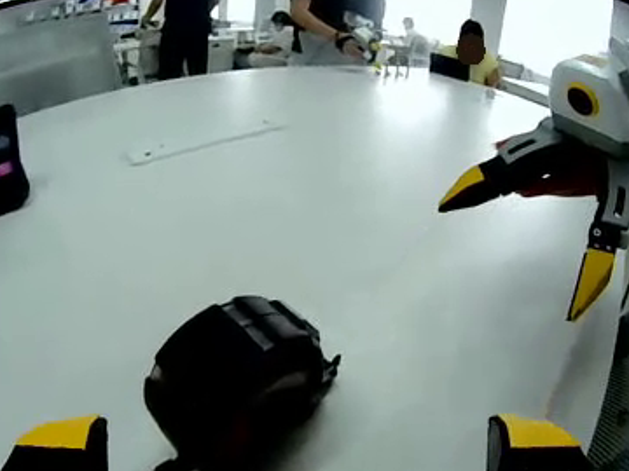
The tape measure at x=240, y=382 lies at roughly 13.0 centimetres from the camera.
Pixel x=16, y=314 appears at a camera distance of 23.5 centimetres.
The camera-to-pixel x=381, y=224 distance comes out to 39.8 centimetres.
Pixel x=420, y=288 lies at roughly 31.2 centimetres from the camera.
